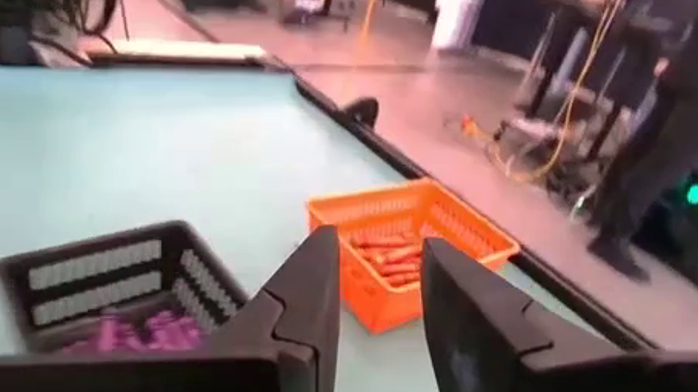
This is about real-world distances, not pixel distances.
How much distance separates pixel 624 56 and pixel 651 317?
1841 mm

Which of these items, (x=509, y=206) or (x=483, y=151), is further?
(x=483, y=151)

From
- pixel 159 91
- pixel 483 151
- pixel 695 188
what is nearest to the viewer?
pixel 159 91

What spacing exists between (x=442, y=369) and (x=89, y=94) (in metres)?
0.61

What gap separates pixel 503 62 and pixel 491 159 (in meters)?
2.06

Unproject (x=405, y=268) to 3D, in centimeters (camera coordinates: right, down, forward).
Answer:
(4.6, 5.9, 41.7)

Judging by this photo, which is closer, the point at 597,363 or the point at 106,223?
the point at 597,363

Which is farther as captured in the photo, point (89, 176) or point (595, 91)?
point (595, 91)

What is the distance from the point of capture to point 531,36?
4.38 metres

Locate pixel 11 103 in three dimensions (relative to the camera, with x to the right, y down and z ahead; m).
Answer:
(-0.360, -0.098, 0.517)

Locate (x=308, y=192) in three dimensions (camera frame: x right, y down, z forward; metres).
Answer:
(-0.042, -0.004, 0.513)

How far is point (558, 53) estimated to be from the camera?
350.6cm

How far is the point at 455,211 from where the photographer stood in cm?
46.7

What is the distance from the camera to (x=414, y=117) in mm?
3240

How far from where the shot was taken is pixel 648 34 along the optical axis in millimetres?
2891

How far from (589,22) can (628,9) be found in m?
0.30

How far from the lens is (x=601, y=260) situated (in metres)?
2.19

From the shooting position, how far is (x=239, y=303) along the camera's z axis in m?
0.29

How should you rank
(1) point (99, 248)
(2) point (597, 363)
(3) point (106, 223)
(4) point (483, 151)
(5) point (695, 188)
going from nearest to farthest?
1. (2) point (597, 363)
2. (1) point (99, 248)
3. (3) point (106, 223)
4. (5) point (695, 188)
5. (4) point (483, 151)

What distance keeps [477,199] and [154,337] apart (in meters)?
2.25

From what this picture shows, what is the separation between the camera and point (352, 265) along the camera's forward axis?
37.2cm

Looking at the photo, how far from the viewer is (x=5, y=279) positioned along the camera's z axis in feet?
0.86

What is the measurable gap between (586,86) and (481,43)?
1701 millimetres
